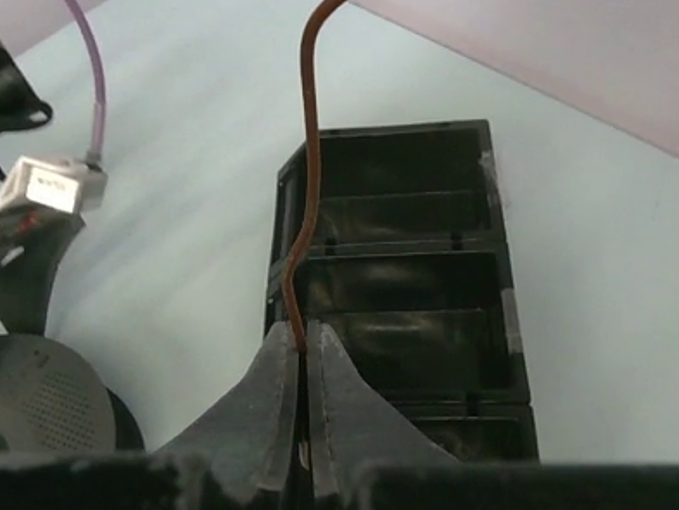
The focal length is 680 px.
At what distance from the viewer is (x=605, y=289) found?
534mm

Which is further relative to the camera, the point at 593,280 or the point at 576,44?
the point at 576,44

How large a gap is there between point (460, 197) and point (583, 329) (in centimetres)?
15.4

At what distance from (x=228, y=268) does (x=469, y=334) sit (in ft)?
0.691

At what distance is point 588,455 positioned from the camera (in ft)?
1.510

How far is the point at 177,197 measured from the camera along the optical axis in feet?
2.098

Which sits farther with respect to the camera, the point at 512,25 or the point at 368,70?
the point at 368,70

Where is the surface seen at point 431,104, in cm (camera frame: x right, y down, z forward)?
(9.0, -14.9, 67.5)

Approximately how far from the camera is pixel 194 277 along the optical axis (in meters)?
0.583

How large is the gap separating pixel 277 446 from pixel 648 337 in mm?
488

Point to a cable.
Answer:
(306, 118)

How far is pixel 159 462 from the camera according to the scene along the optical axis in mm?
34

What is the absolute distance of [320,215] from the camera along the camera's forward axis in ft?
1.984

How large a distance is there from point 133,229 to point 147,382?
16.2cm

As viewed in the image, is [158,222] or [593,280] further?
[158,222]

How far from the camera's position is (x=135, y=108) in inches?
28.53

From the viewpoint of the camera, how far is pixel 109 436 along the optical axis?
0.433 metres

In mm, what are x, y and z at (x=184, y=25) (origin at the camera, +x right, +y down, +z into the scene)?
(-187, -275, 803)
